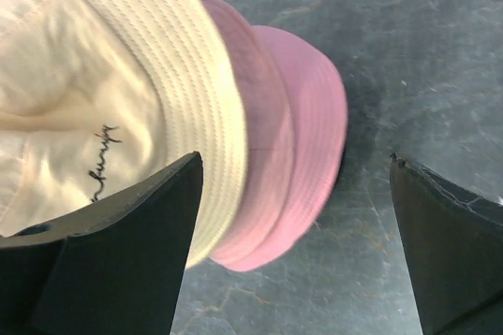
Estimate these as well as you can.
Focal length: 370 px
### With left and right reversed by mistake, which of the beige hat at column 117, row 80 or the pink hat at column 272, row 138 would be picked as 'the one on the right'?
The beige hat

### From the camera, which is not to the left of the other, the pink hat at column 272, row 138 or the beige hat at column 117, row 80?
The pink hat

### Treating the picture as a map oriented with south at the top, which is further south: the beige hat at column 117, row 80 or the pink hat at column 272, row 138?
The beige hat

